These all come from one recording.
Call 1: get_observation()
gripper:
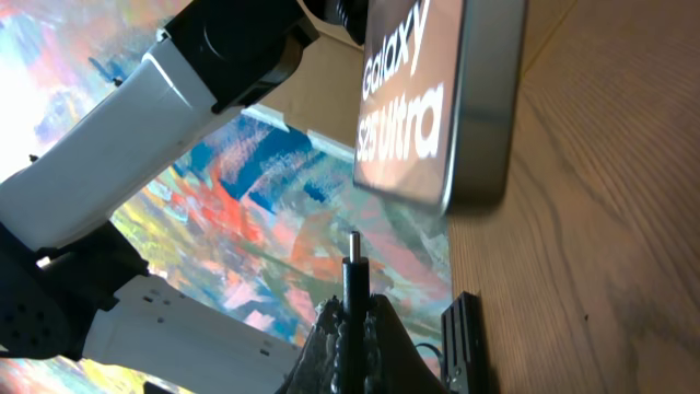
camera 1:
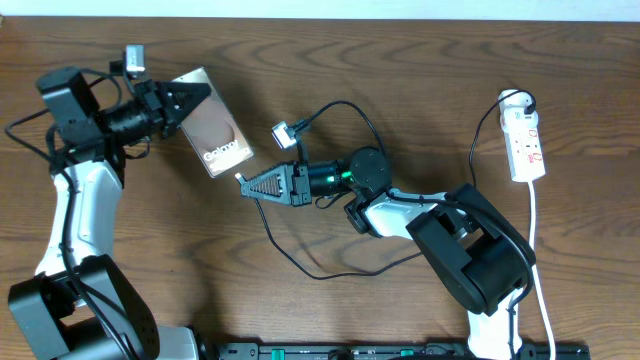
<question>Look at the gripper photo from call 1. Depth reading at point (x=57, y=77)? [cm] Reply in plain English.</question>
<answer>The distance from the camera to point (x=57, y=77) comes out to 84.7 cm.</answer>
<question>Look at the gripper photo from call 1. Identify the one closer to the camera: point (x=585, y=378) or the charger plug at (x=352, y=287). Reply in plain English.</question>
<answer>Of the two, point (x=585, y=378) and the charger plug at (x=352, y=287), the one nearest the camera is the charger plug at (x=352, y=287).</answer>
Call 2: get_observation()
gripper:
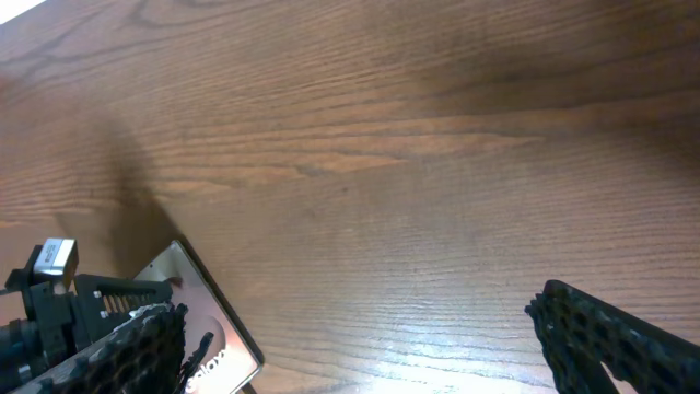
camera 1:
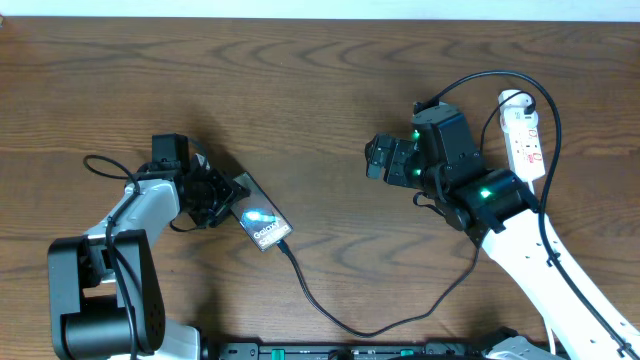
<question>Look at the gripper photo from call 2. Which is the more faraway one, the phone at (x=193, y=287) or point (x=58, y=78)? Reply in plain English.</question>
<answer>Of the phone at (x=193, y=287) and point (x=58, y=78), the more distant from the viewpoint is point (x=58, y=78).</answer>
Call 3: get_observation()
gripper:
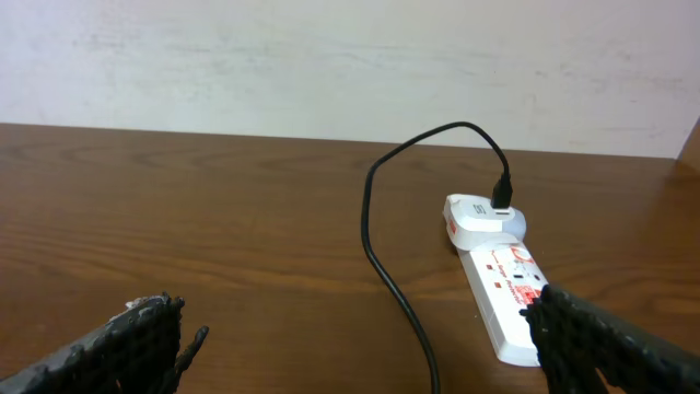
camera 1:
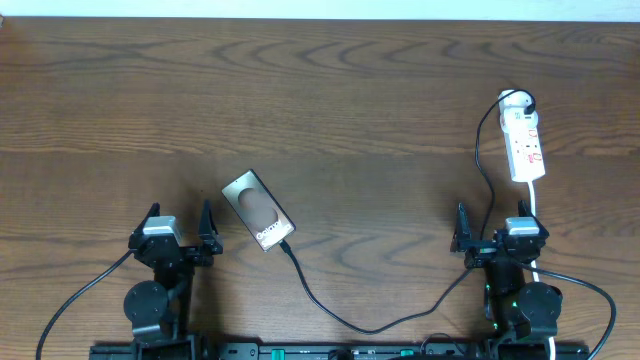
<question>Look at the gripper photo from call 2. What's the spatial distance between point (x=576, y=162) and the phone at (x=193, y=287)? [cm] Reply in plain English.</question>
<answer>Point (x=576, y=162) and the phone at (x=193, y=287) are 36.1 cm apart.</answer>
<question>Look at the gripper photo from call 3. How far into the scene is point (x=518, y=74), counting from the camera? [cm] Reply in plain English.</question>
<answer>Point (x=518, y=74) sits 56.1 cm from the camera.</answer>
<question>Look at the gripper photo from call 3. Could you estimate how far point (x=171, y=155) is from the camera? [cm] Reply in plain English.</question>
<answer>Point (x=171, y=155) is at a depth of 54.7 cm.</answer>
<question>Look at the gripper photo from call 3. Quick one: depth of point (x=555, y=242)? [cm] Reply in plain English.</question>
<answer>Point (x=555, y=242) sits 40.1 cm from the camera.</answer>
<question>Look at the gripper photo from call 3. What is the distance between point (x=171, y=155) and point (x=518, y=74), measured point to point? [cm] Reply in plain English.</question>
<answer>distance from point (x=171, y=155) to point (x=518, y=74) is roughly 56.1 cm</answer>
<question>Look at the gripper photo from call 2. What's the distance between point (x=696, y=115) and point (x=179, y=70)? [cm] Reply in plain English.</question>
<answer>The estimated distance from point (x=179, y=70) to point (x=696, y=115) is 47.5 cm.</answer>
